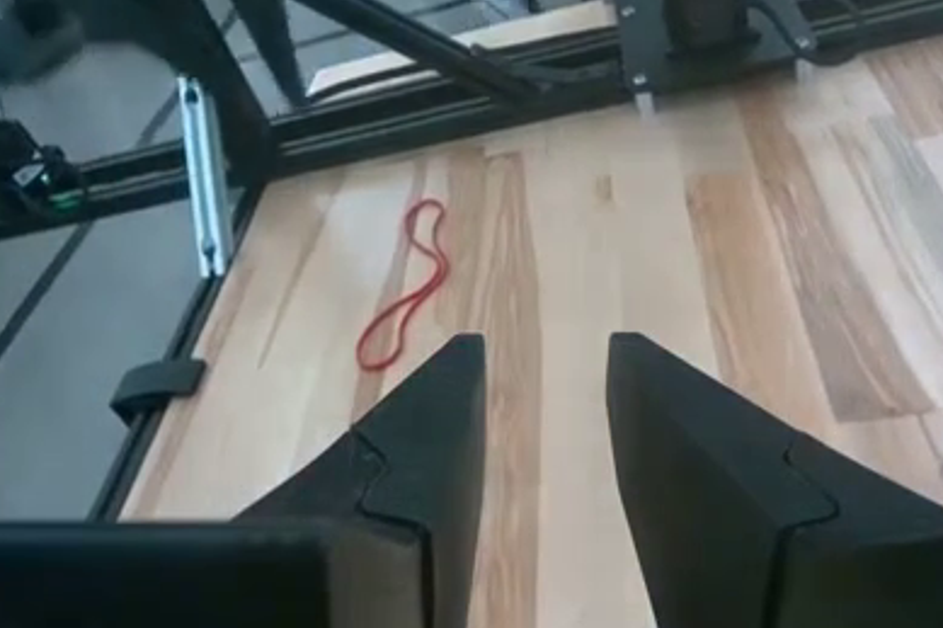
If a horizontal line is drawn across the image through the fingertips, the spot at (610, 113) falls above it.
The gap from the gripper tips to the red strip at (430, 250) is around 40.5 centimetres.
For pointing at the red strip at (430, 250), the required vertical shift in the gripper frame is down.
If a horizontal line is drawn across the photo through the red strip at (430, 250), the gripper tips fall below it.
